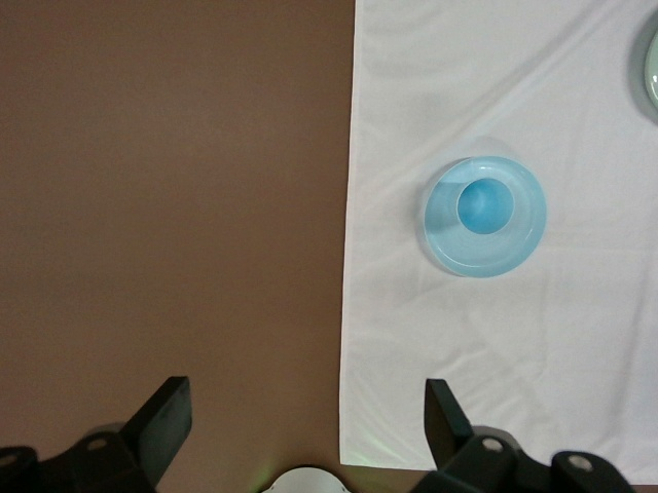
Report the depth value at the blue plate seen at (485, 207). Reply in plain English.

The camera is separated from the blue plate seen at (485, 207) by 59.8 cm.

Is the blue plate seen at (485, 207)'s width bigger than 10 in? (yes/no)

no

